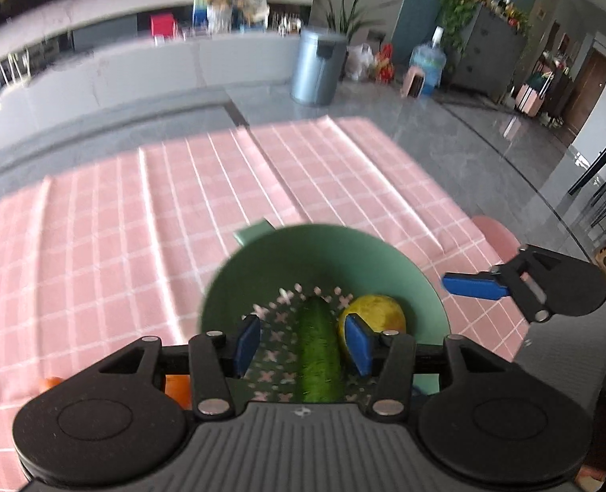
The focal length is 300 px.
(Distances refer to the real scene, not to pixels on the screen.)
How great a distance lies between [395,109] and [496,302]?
1.614 meters

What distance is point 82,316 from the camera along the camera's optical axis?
0.237 metres

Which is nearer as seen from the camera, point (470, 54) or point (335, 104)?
point (335, 104)

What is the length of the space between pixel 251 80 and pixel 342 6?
2.734 feet

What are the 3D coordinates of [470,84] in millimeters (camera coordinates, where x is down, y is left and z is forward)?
(-1541, -1589, 2167)

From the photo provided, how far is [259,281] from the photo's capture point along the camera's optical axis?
0.262 meters

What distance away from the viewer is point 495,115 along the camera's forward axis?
221.1cm

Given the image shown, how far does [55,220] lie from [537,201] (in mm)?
2112

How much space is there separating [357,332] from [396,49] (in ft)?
8.391

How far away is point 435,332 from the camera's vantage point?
0.225 m

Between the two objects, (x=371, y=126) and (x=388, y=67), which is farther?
(x=388, y=67)

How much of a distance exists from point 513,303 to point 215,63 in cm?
162.0

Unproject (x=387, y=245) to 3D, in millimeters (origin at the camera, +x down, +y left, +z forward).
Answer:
(-1, -75, 256)

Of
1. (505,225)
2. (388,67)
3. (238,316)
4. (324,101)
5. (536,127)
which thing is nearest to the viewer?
(238,316)

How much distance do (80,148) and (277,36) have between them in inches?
45.53

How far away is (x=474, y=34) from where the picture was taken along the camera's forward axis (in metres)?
1.673

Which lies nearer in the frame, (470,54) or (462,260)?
(462,260)

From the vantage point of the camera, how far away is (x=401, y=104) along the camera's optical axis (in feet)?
5.598

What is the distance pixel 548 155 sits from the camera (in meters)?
2.085

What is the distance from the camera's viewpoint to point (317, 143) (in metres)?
0.480

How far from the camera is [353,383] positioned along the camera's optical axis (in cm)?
25.5

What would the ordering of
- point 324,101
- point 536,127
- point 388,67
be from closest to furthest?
point 324,101 < point 388,67 < point 536,127

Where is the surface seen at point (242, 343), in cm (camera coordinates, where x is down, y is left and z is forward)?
(3.7, 2.3, 10.6)
